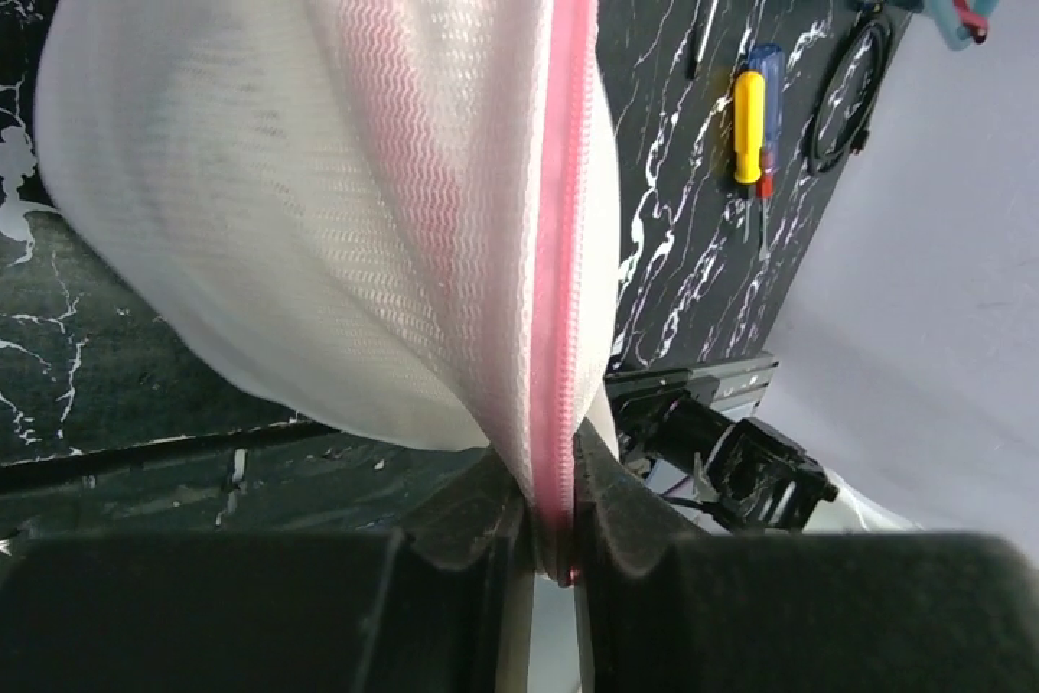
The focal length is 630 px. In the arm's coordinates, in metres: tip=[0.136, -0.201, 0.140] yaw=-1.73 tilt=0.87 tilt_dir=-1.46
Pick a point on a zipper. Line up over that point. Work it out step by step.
Zipper: pixel (551, 227)
Spot straight below the gripper: (271, 250)
Offset right in the picture ≈ -0.018 m, after correcting for the viewing angle (in raw pixels, the point is right of the landing spot)
Offset up in the picture ≈ 0.065 m
Picture right, in the arm's axes = (cos(yaw), sin(yaw)) = (cos(-1.73), sin(-1.73)) = (-0.159, -0.987)
Picture up, in the arm's axes = (-sin(yaw), cos(yaw)) = (0.987, -0.159)
Move = offset right · picture right + offset up · picture up = -0.018 · (-0.159, -0.987) + 0.065 · (0.987, -0.159) = (0.067, 0.007) m
New position = tip + move = (0.136, -0.201) + (0.067, 0.007) = (0.203, -0.194) m
Length of the move = √(0.067² + 0.007²) = 0.067 m
Already lined up (within 0.02 m)? 0.067 ≥ 0.02, so no
